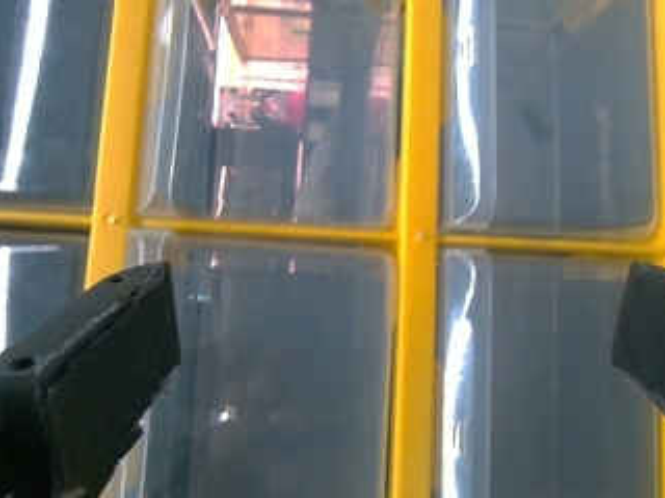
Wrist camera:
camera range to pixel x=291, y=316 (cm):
14.9
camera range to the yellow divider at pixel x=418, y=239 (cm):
14.7
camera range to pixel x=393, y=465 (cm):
14.1
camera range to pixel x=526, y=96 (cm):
15.6
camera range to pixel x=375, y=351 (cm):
14.8
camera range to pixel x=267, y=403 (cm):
14.7
